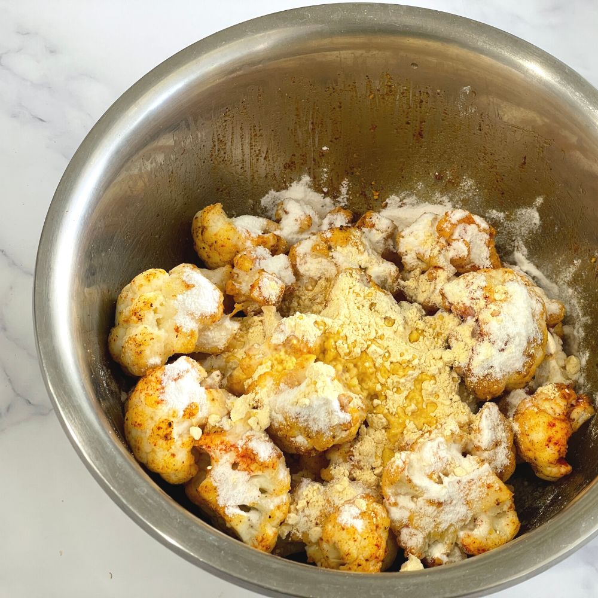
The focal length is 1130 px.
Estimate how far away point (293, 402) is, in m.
0.396
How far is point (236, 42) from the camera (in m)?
0.423
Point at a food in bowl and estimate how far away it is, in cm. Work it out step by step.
Pixel: (349, 379)
Endpoints: (109, 339), (586, 418)
Size in pixels = √((586 − 109)² + (418 − 339)²) = 483 px
True size ≈ 17.8 cm
Distance from the camera = focal length × true size / size in pixels = 1130 × 17.8 / 483 = 41.6 cm
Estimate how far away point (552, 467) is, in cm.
41.1
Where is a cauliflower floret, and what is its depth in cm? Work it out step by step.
Pixel: (298, 388)
Endpoints: (269, 336), (333, 444)
Size in pixels = √((333 − 269)² + (444 − 336)²) = 126 px
True size ≈ 4.4 cm
Distance from the camera = focal length × true size / size in pixels = 1130 × 4.4 / 126 = 39.5 cm
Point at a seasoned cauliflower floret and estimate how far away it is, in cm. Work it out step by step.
Pixel: (445, 503)
Endpoints: (384, 469), (512, 537)
Size in pixels = √((512 − 384)² + (537 − 469)²) = 145 px
True size ≈ 5.1 cm
Distance from the camera = focal length × true size / size in pixels = 1130 × 5.1 / 145 = 39.7 cm
